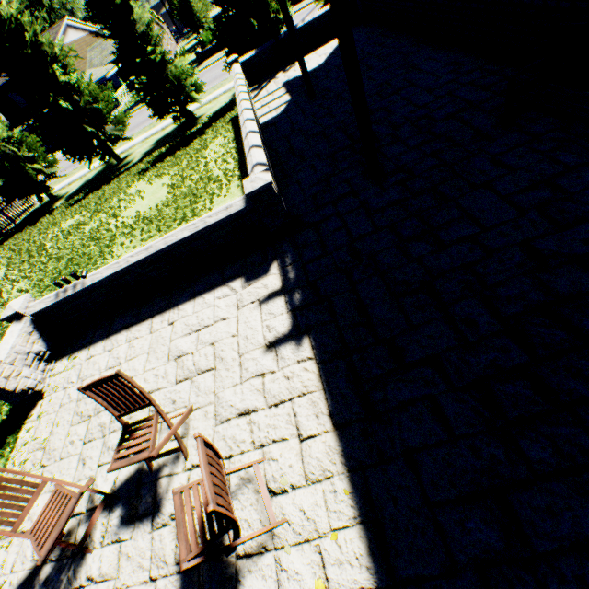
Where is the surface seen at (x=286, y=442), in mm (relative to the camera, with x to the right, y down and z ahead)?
(-79, 1499, 2988)

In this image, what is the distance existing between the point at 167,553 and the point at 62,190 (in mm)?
25770

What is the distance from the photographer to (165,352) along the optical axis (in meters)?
4.50

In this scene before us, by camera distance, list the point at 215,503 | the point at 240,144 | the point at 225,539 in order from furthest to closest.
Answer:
the point at 240,144 > the point at 225,539 > the point at 215,503

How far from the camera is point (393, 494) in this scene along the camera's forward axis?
94.7 inches

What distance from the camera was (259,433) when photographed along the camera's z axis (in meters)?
3.15

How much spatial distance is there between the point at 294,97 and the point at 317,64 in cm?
214

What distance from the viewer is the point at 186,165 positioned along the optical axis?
32.7 feet

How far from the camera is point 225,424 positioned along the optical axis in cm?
338

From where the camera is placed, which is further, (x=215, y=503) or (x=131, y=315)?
(x=131, y=315)

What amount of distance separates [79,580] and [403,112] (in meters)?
8.33

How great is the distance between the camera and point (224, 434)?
10.8 feet

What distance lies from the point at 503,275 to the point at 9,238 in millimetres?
20361

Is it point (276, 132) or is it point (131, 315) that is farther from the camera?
point (276, 132)

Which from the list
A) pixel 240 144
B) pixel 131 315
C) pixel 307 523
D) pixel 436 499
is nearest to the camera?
pixel 436 499

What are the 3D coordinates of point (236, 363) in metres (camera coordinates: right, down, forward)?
(-0.75, 0.89, 3.83)

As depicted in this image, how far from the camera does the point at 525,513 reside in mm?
2055

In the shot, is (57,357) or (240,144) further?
(240,144)

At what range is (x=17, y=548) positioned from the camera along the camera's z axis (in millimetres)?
3504

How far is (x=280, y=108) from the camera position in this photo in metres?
8.79

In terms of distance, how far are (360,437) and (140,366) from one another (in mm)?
3478

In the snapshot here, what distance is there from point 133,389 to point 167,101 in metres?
18.2

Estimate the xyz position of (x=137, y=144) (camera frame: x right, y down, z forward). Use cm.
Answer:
(-1056, -1013, 1983)
